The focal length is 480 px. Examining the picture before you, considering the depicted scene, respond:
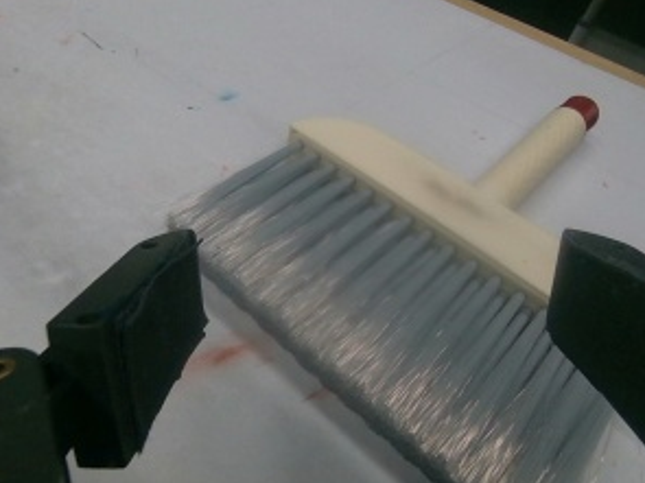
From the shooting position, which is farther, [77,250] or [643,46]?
[643,46]

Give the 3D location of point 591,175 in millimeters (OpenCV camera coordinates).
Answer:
(149, -36, 258)

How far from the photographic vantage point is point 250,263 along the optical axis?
0.16 m

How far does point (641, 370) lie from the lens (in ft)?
0.24

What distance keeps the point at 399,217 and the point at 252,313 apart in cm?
6.7

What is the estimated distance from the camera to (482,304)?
0.16 m

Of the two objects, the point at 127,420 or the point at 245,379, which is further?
the point at 245,379

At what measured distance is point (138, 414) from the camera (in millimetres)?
71

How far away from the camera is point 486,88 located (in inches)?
12.16

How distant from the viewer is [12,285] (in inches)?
6.07

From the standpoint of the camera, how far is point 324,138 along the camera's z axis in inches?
7.76

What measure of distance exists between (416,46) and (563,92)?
0.11 meters

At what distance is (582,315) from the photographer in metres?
0.09

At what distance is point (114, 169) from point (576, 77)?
1.076ft

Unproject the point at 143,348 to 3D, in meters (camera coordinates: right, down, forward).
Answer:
(-0.027, 0.016, 0.073)

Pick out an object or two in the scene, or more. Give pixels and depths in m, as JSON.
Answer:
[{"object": "soft bristles", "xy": [401, 309], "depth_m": 0.154}, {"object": "rigid handle", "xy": [543, 145], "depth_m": 0.233}]

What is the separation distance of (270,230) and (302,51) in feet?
0.57
